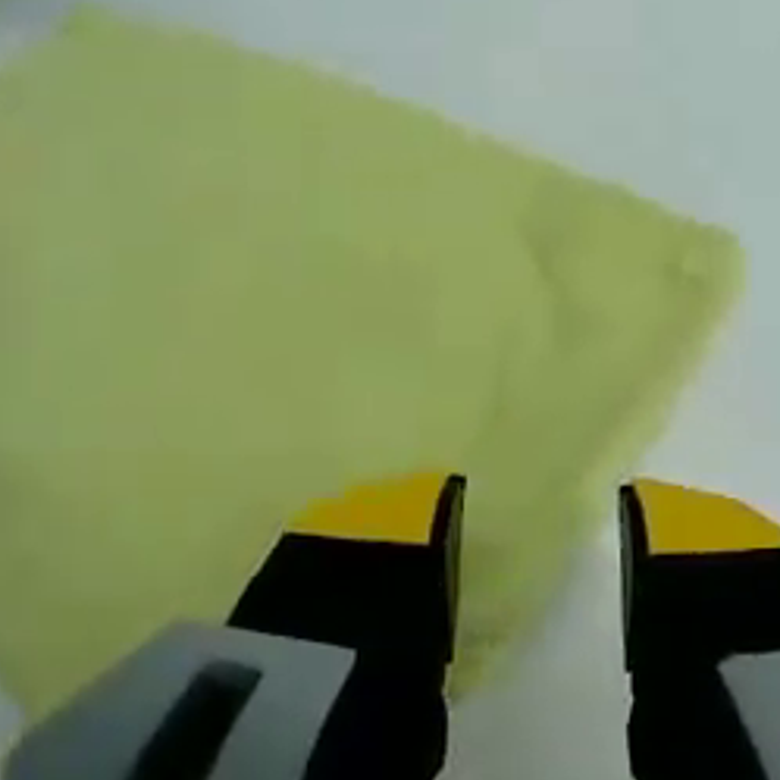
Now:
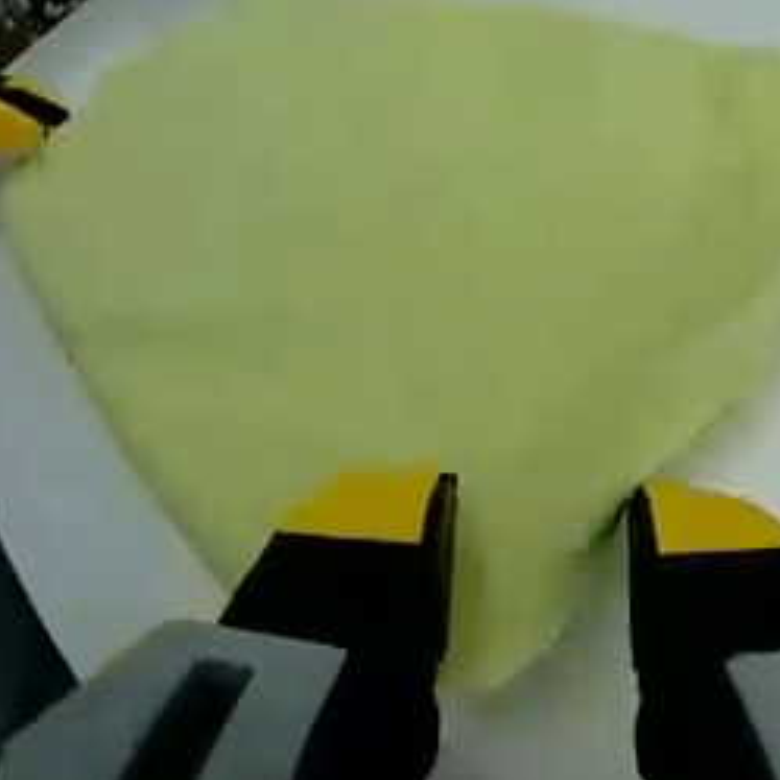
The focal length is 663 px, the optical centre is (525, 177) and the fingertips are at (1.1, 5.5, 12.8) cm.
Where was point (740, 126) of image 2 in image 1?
[570, 273]
